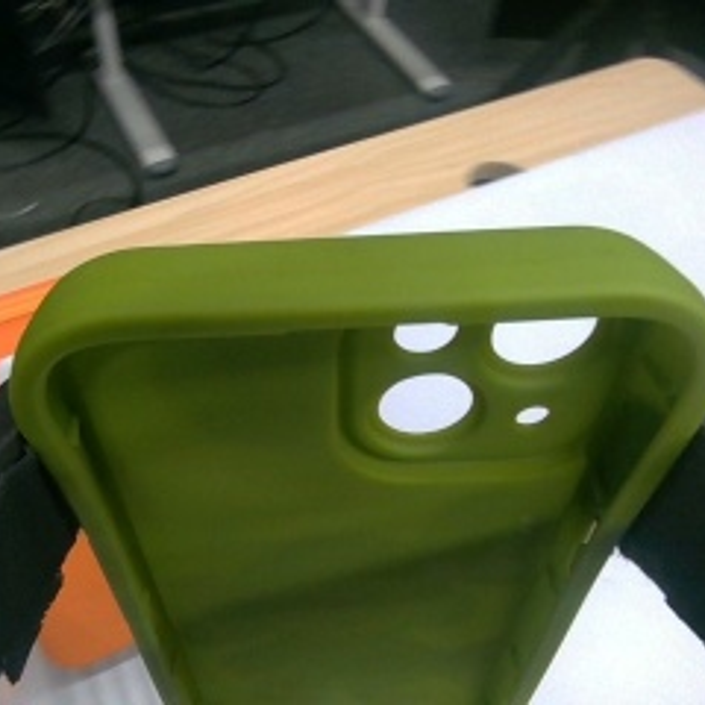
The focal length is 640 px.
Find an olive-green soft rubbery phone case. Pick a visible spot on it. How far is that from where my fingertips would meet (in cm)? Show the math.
Where the fingertips would meet: pixel (342, 389), depth ≈ 11.2 cm
Olive-green soft rubbery phone case: pixel (351, 562), depth ≈ 9.6 cm
Forward = object depth − fingertip depth = 9.6 − 11.2 = -1.6 cm
Right of the fingertips ≈ 0.0 cm
Down from the fingertips ≈ 2.5 cm
Total distance = √(forward² + right² + down²) = √((-1.6)² + 0.0² + 2.5²) = 3.0 cm
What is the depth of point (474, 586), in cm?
9.9
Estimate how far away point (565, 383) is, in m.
0.077
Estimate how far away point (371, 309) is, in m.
0.061
